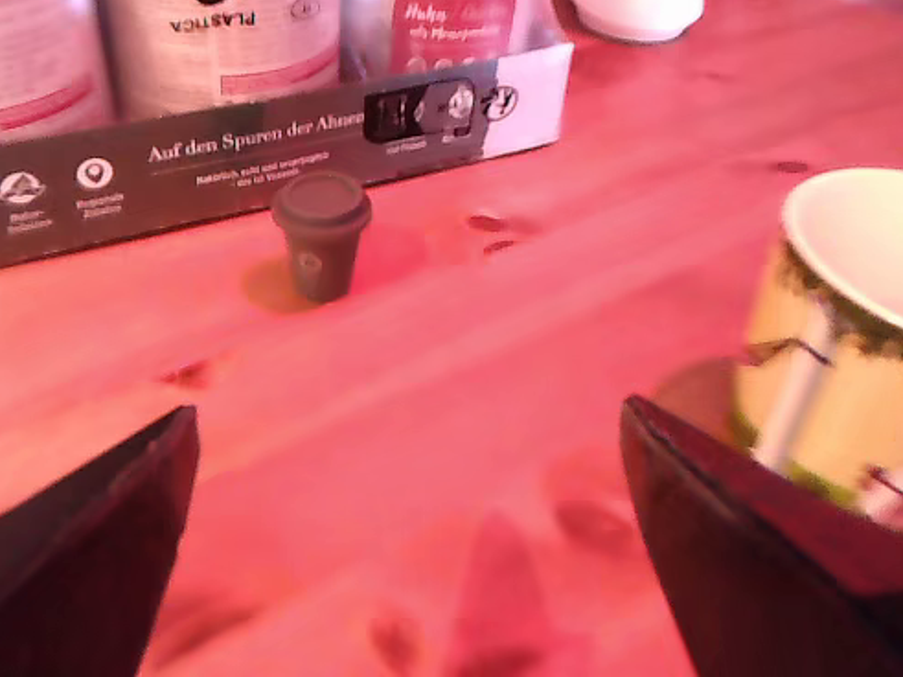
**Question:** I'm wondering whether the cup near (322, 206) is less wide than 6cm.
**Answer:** yes

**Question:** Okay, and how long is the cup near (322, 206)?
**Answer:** 4.7cm

